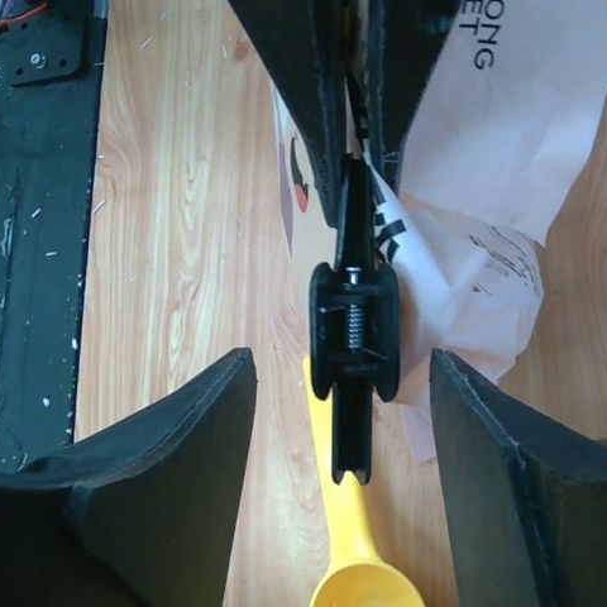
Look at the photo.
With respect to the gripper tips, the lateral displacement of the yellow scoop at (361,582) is 15 mm to the right.
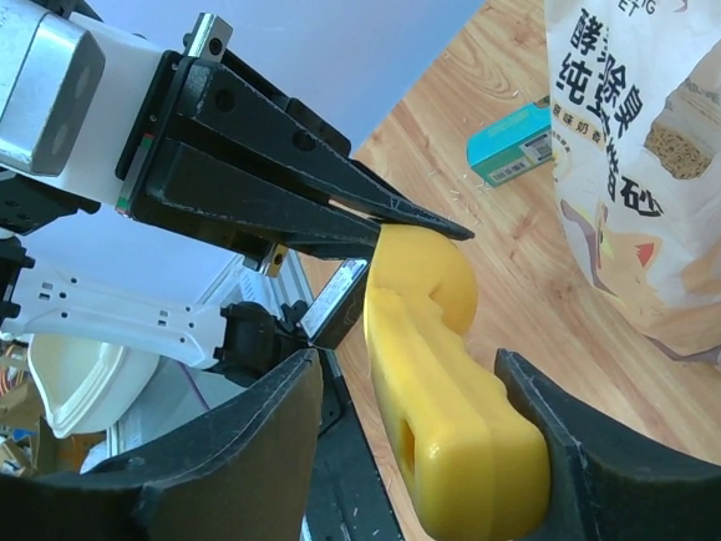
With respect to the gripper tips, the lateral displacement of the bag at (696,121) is 138 mm to the right.
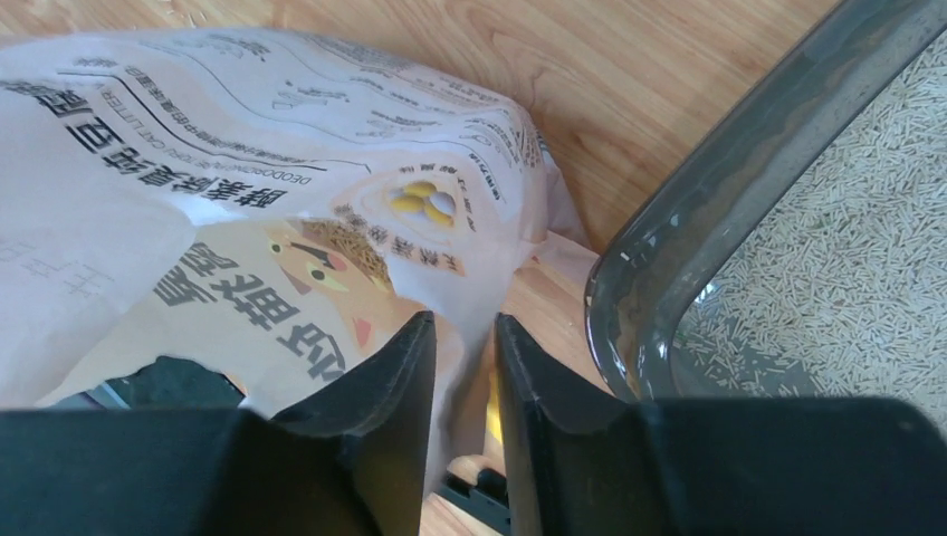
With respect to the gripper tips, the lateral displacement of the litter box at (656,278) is 84 mm to the right.
